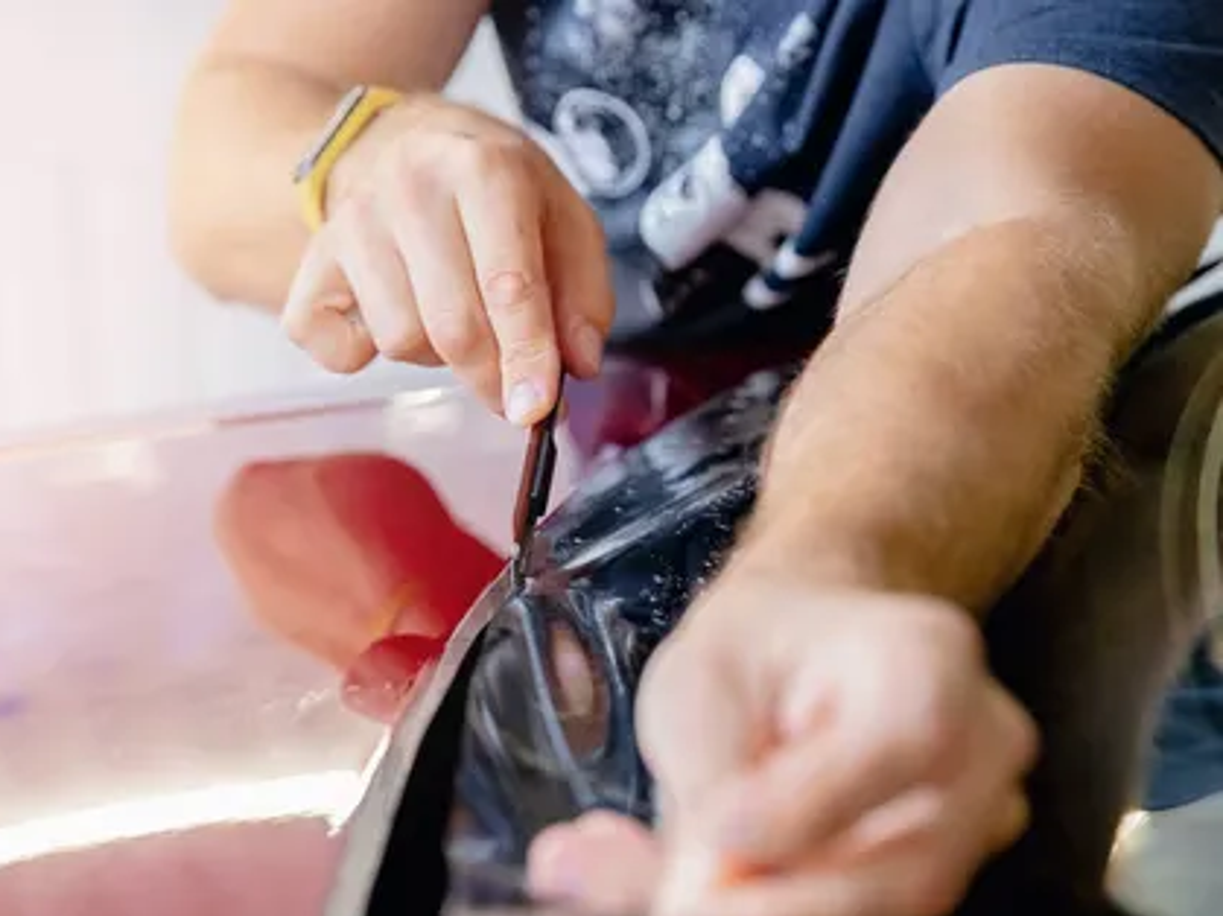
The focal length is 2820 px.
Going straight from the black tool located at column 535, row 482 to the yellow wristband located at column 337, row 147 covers 251 millimeters.
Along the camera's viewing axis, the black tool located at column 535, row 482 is 1013 millimeters out.
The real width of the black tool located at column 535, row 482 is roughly 12 millimeters.
